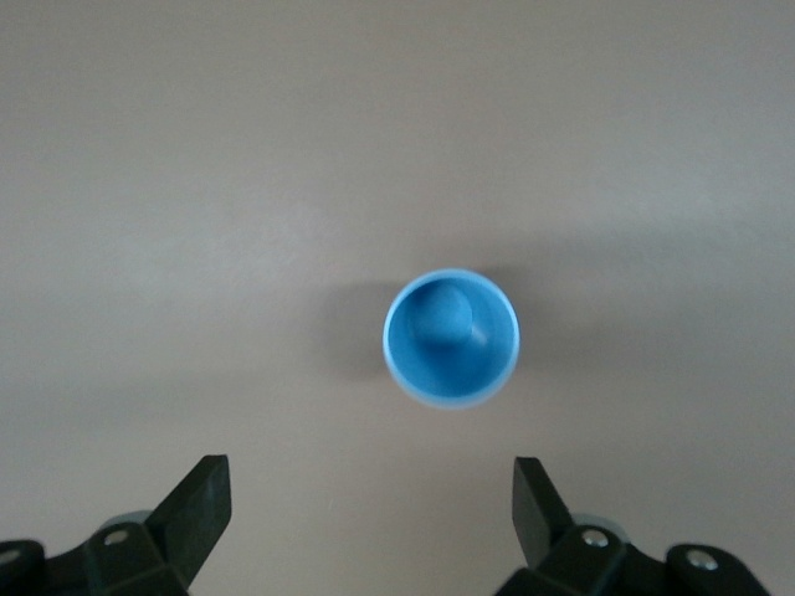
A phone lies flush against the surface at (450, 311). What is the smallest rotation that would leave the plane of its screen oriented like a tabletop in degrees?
about 2 deg
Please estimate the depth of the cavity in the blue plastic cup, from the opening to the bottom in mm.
about 100 mm
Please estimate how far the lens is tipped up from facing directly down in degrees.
about 5 deg
